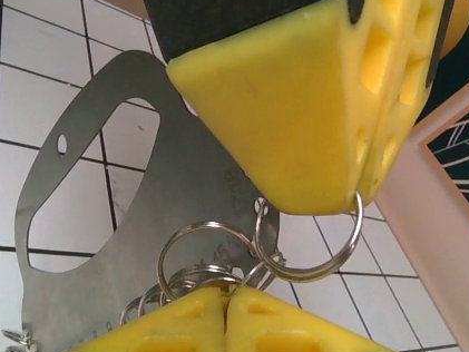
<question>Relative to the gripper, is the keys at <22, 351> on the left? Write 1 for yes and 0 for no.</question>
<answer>1</answer>
